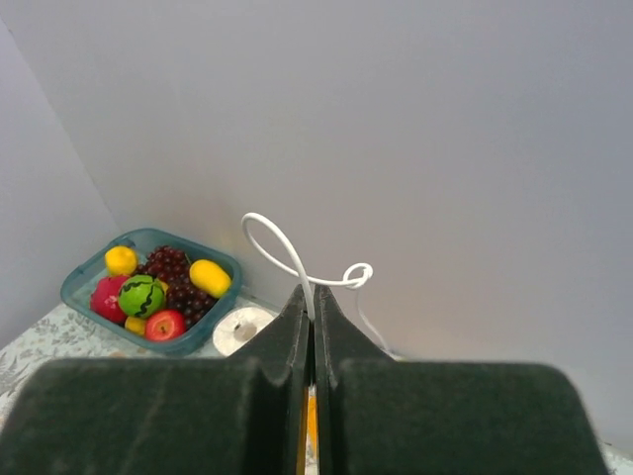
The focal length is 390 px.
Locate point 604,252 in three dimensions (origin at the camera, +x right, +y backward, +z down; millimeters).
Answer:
(321, -429, 12)

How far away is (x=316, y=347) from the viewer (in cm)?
8.7

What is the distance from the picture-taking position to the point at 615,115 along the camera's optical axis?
34.8 cm

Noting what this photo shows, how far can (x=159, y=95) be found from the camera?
63.9 cm

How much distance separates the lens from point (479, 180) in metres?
0.454

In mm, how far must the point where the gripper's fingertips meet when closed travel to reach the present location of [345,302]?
587

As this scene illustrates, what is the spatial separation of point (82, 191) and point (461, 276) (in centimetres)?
86.2

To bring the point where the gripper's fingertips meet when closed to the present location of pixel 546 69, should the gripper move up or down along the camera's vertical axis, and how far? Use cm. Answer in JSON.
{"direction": "up", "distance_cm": 17.8}

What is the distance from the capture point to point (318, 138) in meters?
0.533

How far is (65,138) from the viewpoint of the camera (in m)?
0.849

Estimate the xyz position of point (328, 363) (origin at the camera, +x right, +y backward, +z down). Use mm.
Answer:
(2, -76, 24)

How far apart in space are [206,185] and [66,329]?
0.455 meters

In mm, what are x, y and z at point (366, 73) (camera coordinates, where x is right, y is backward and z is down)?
(57, -444, -193)

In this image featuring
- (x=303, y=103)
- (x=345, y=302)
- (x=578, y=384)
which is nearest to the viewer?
(x=303, y=103)

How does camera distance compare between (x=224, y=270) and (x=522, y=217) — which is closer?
(x=522, y=217)

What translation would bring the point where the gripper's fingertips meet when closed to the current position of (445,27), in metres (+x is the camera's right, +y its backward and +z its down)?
(0.127, -0.226, -0.228)

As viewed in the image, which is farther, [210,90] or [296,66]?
[210,90]

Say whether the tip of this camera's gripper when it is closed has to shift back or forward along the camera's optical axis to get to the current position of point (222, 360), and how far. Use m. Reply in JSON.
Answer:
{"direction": "back", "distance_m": 0.114}

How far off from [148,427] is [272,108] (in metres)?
0.552

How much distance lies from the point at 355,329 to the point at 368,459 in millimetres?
69

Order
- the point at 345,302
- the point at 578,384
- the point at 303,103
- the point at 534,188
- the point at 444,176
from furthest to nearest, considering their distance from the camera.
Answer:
the point at 345,302 → the point at 578,384 → the point at 303,103 → the point at 444,176 → the point at 534,188

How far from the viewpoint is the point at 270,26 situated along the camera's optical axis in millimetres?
467

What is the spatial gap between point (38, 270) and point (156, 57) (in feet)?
1.942

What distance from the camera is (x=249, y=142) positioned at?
603mm

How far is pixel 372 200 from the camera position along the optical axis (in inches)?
21.70

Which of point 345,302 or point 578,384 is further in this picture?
point 345,302

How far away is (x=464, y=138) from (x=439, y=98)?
52 millimetres
